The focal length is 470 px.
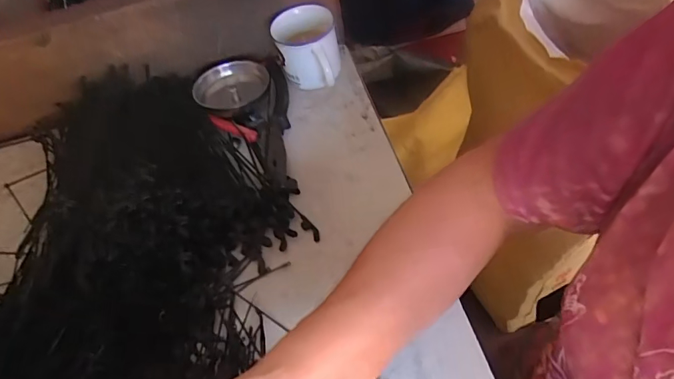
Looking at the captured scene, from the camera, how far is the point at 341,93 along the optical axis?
1.629ft

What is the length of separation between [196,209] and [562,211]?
10.86 inches

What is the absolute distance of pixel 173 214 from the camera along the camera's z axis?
38.2 cm

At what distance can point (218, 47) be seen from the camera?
0.527 meters

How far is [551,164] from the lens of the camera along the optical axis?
272 mm

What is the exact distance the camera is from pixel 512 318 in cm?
97.2

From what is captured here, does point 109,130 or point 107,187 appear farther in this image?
point 109,130

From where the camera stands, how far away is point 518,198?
0.973ft

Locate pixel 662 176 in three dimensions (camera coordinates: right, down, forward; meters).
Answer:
(0.147, -0.006, 0.210)

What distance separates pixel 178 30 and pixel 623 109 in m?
0.434

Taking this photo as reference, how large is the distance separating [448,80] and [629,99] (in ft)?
1.642

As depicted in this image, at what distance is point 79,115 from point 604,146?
0.505 metres

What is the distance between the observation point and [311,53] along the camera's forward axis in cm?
47.0

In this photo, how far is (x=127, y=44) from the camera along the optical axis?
0.499m

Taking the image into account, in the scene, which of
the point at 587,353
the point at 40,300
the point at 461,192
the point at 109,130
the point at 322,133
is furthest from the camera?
the point at 109,130

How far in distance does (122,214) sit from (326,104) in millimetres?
223

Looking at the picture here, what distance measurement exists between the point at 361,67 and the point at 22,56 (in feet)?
1.542

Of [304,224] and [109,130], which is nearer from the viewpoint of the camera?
[304,224]

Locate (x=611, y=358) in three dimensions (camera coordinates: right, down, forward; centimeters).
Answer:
(13.5, 8.3, 23.0)

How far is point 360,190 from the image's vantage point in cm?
41.6

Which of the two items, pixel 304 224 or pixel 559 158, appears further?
pixel 304 224

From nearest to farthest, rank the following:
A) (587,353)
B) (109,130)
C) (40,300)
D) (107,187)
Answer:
1. (587,353)
2. (40,300)
3. (107,187)
4. (109,130)

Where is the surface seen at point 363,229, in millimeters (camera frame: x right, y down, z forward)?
(22, 33, 389)
